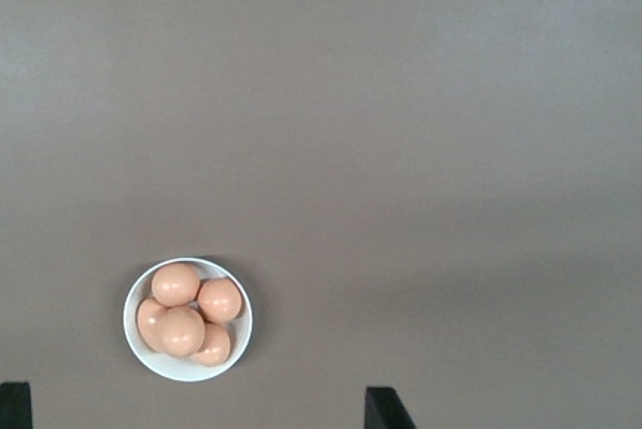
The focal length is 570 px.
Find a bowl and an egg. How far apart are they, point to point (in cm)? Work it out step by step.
Bowl: pixel (175, 369), depth ≈ 53.7 cm
Egg: pixel (175, 283), depth ≈ 51.2 cm
Difference in the image plane ≈ 8.5 cm
Depth difference = 53.7 - 51.2 = 2.5 cm
Distance = √(difference in the image plane² + depth difference²) = √(8.5² + 2.5²) = 8.9 cm
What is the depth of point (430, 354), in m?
0.574
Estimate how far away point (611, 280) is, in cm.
56.3
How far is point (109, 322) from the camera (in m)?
0.571
